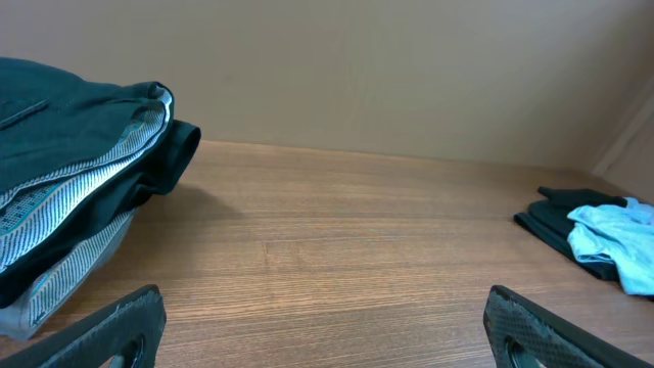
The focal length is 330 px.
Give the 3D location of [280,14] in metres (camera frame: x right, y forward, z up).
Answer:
(-0.072, 0.510, 0.263)

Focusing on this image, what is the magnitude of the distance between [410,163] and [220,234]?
438 millimetres

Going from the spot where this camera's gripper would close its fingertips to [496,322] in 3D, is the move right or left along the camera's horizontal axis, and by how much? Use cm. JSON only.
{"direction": "right", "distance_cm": 4.7}

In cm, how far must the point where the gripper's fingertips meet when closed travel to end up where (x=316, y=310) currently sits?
23.5

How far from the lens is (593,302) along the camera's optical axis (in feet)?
1.356

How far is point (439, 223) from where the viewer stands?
50.1 centimetres

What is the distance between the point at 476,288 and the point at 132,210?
0.377 meters

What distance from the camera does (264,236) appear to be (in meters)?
0.391

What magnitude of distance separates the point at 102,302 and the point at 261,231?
16.9 cm

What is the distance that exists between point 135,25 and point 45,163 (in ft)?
1.106

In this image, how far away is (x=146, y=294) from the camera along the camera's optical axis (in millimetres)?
87

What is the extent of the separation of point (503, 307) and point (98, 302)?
30.9 cm

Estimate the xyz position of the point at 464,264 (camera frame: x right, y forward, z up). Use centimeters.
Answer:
(17.6, 42.4, -10.2)

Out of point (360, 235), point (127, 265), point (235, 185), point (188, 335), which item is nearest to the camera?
point (188, 335)

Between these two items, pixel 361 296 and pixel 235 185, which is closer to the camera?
pixel 361 296

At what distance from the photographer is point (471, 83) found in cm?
66.3

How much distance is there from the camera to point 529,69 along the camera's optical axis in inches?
26.79

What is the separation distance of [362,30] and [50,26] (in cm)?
45.0

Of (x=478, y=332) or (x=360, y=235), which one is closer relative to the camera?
(x=478, y=332)

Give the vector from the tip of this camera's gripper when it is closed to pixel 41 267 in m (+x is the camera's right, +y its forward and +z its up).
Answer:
(-0.182, 0.115, -0.019)

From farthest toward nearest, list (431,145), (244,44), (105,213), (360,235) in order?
(431,145) > (244,44) > (360,235) > (105,213)

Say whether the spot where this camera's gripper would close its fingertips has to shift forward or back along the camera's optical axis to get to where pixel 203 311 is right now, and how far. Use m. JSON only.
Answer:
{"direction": "forward", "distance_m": 0.192}

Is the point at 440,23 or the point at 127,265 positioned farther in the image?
the point at 440,23

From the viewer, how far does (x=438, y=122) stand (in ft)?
2.275

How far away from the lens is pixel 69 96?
11.96 inches

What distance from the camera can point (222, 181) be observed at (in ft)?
1.566

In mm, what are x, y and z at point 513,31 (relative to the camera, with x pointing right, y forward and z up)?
(354, 625, 293)
